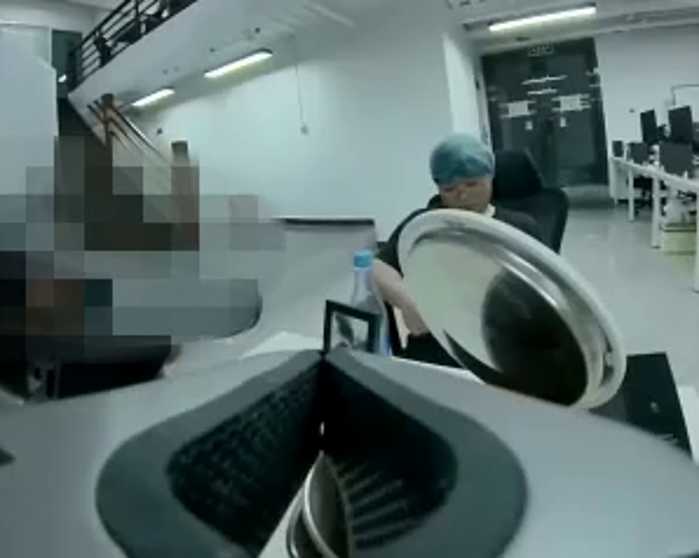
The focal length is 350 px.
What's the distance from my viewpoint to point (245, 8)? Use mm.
2776 millimetres
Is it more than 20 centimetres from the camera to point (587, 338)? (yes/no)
no
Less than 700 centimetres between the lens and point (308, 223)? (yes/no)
yes
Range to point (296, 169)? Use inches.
178.7 inches
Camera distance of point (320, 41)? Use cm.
370.4 centimetres
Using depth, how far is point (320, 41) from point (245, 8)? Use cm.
119.2 centimetres
